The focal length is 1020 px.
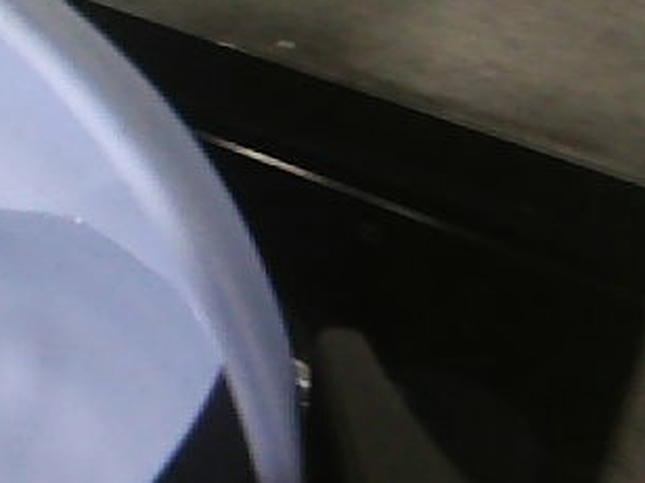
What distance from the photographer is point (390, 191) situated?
365mm

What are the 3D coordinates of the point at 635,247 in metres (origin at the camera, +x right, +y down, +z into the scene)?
(0.101, 0.002, 0.337)

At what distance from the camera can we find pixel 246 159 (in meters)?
0.380

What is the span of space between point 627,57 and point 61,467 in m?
0.275

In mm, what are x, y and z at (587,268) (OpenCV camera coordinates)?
(87, 9, 340)

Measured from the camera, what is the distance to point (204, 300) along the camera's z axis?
3.87 inches

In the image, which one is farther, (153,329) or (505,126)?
(505,126)

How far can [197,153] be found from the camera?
0.346 feet

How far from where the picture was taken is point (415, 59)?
378 millimetres

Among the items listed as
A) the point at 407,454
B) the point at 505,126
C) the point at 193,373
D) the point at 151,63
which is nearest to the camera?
the point at 407,454

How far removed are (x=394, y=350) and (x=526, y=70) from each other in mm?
111

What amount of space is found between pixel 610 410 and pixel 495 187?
0.266 feet

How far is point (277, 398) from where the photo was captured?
0.322ft

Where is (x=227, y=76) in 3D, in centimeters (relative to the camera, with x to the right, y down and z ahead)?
(-3.7, -6.4, 39.1)

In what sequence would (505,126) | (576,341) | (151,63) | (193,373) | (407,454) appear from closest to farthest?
(407,454) < (193,373) < (576,341) < (505,126) < (151,63)

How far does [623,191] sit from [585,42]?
0.059 m

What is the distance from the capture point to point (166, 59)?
40.0 cm

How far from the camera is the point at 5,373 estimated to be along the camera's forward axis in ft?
0.481

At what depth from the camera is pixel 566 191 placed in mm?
347

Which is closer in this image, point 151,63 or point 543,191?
point 543,191

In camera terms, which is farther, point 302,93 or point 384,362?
point 302,93

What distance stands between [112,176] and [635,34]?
0.275 metres

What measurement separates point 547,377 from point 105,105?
0.859ft
